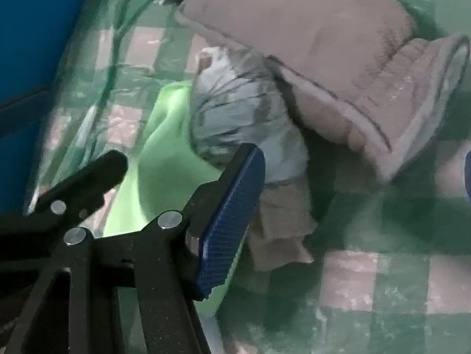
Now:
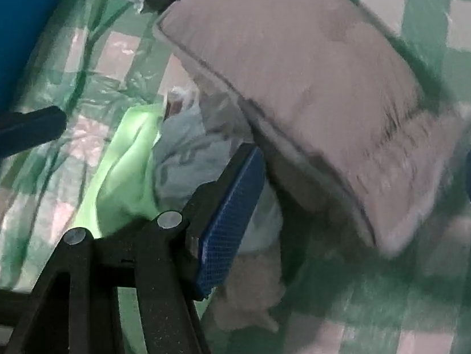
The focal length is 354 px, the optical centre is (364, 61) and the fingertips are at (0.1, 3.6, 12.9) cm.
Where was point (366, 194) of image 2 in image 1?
[377, 108]
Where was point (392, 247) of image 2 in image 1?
[405, 144]
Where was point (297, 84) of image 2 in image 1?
[308, 31]
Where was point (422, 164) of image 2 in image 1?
[421, 75]
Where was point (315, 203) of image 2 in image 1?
[336, 132]
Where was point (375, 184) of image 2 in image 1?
[384, 98]
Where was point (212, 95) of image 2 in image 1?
[237, 50]
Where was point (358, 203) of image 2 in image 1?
[371, 118]
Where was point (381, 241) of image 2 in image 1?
[394, 142]
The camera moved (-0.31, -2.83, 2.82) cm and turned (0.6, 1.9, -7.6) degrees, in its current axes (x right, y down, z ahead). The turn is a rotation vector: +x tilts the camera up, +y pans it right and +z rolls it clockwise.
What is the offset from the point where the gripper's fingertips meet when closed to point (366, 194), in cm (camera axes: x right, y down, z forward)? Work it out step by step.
Same point in image 1: (377, 108)
Lens distortion: small
Corrected for the turn = (377, 108) rotated by (-0.6, -1.9, 7.6) degrees = (359, 112)
Shift in y = 112 - 194 = -82 px
Pixels from centre = 112 - 61 = 51 px
Depth = (focal length * move down - pixels from centre * move ahead) / shift = (354 * (-2.83) - 51 * 2.82) / (-82) = (-1001.82 - 143.82) / (-82) = -1145.64 / (-82) = 14.0 cm
Right of the camera: about 0.1 cm
Down from the camera: about 5.5 cm
From the fingertips = (right, down, depth) - fingertips = (0.1, 5.5, 14.0) - (0.1, 3.6, 12.9) = (0.0, 1.9, 1.1) cm
Between the fingers? no
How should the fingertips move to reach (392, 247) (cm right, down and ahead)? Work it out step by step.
Same point in image 1: (405, 144)
Lens distortion: too large to triangulate
Depth: about 11.8 cm
Right of the camera: about 1.1 cm
Down from the camera: about 6.9 cm
From the fingertips = (right, down, depth) - fingertips = (1.1, 6.9, 11.8) - (0.1, 3.6, 12.9) = (1.0, 3.3, -1.1) cm
Between the fingers? no
